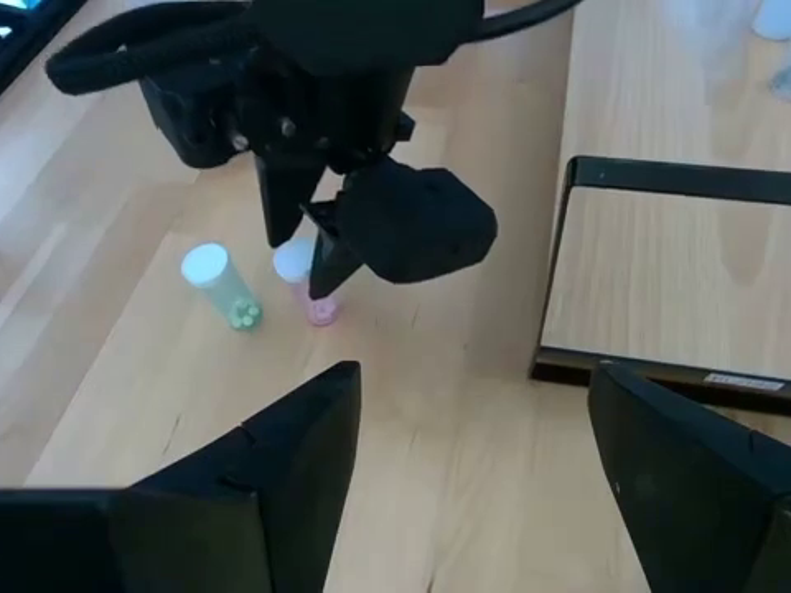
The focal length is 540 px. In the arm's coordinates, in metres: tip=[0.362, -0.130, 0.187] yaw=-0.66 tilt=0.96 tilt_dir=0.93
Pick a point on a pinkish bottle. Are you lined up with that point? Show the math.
Pinkish bottle: pixel (292, 261)
Where the gripper would land, going straight down: (459, 559)
Gap right in the picture ≈ -0.088 m
Gap up in the picture ≈ 0.142 m
Picture right, in the arm's axes = (cos(yaw), sin(yaw)) = (cos(-0.66), sin(-0.66)) = (0.790, -0.613)
Picture up, in the arm's axes = (-sin(yaw), cos(yaw)) = (0.613, 0.790)
Move = gap right · picture right + gap up · picture up = -0.088 · (0.790, -0.613) + 0.142 · (0.613, 0.790) = (0.018, 0.166) m
Goal = tip + move = (0.362, -0.130) + (0.018, 0.166) = (0.380, 0.036) m
Distance to move = √(0.018² + 0.166²) = 0.167 m
Lined up (within 0.02 m)? 0.167 ≥ 0.02, so no
